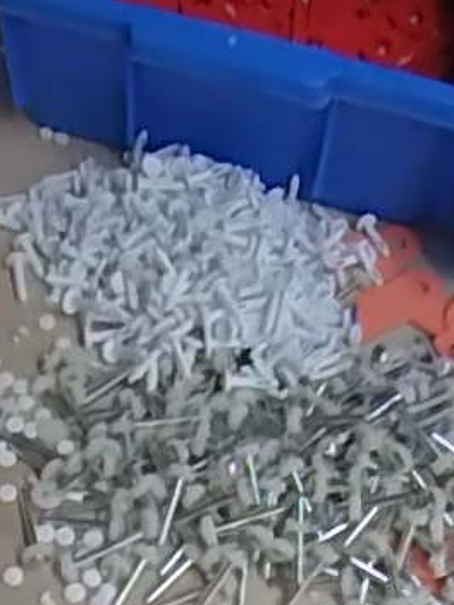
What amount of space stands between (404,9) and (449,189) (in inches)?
4.80

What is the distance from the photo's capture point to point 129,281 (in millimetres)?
436

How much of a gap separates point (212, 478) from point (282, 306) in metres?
0.084

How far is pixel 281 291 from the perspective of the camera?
0.431 meters

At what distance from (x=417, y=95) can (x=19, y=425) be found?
0.218m

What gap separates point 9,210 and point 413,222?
19.8 cm

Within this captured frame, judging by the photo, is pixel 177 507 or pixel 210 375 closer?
pixel 177 507

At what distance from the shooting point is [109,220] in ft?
1.484

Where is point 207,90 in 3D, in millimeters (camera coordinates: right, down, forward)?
(-9, -96, 440)

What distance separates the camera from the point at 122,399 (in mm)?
415

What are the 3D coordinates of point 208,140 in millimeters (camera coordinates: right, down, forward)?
(-9, -80, 480)

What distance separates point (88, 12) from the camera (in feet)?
1.397

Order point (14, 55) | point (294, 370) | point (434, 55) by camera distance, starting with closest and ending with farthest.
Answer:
point (294, 370) < point (14, 55) < point (434, 55)

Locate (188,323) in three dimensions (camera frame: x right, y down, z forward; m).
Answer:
(-0.017, 0.009, 0.423)

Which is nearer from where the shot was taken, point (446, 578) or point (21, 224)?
point (446, 578)

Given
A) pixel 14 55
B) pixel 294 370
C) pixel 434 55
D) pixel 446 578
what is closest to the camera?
pixel 446 578

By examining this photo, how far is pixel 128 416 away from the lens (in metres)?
0.408

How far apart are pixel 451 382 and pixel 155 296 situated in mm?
132

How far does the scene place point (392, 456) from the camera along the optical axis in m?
0.387

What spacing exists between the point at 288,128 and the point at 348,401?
0.131m

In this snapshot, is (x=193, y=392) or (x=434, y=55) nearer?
(x=193, y=392)

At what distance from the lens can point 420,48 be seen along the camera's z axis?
51.0cm

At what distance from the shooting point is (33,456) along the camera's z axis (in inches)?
15.79
